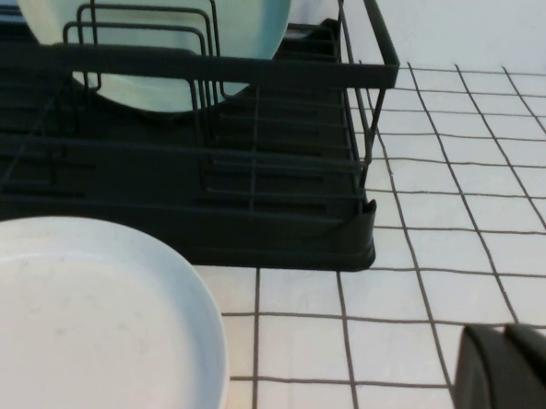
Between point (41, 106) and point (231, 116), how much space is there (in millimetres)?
145

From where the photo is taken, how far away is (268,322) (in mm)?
325

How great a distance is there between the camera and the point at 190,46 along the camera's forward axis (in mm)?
412

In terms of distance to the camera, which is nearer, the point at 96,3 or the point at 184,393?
the point at 184,393

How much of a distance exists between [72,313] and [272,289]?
116 millimetres

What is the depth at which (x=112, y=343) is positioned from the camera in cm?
29.6

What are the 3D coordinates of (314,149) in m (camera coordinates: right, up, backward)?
(0.032, 0.042, -0.429)

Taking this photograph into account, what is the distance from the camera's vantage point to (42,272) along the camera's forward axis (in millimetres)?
318

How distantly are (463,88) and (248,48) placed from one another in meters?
0.247

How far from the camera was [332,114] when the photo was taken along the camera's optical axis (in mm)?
466

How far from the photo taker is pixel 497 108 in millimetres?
524

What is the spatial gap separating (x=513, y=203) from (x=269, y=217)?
0.204 metres

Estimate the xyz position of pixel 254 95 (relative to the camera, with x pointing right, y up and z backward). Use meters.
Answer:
(-0.016, 0.095, -0.483)

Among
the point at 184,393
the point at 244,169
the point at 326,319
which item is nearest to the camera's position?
the point at 184,393

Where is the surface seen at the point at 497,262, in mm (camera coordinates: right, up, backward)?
(151, -40, -378)

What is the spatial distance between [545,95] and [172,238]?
1.328 feet

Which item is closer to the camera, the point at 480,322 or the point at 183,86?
the point at 480,322

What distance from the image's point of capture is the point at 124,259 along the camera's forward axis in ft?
1.042

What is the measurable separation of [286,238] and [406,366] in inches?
4.00

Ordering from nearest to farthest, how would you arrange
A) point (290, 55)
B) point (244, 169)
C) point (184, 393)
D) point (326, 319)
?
point (184, 393)
point (326, 319)
point (244, 169)
point (290, 55)

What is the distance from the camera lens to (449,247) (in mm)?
385

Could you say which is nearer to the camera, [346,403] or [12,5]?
[346,403]

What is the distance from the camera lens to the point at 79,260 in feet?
1.054
